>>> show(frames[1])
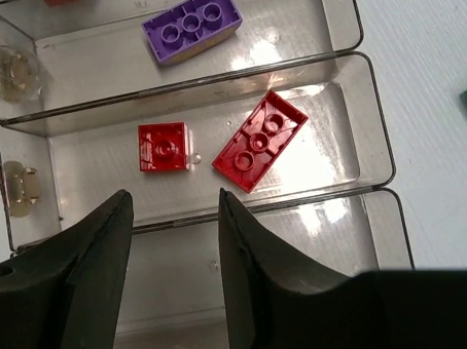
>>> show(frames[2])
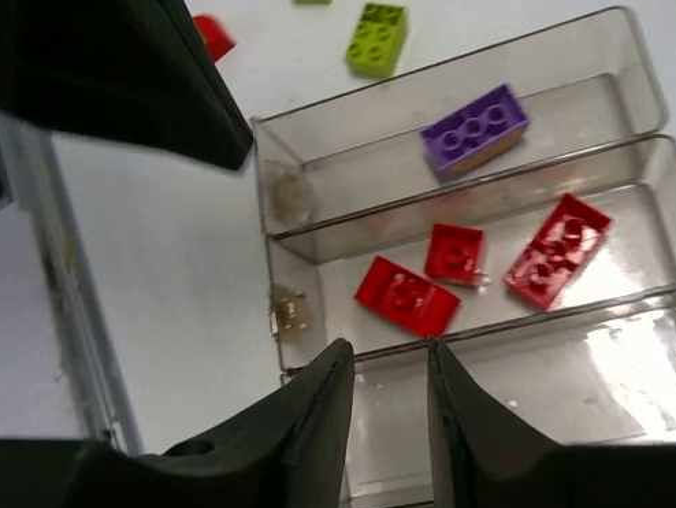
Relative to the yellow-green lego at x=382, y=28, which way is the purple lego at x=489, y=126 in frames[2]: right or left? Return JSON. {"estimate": "right"}
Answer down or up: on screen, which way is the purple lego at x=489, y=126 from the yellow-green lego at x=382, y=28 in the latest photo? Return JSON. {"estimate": "down"}
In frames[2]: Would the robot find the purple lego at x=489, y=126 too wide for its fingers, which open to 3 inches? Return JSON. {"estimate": false}
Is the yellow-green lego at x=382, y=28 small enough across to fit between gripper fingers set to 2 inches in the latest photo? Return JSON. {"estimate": true}
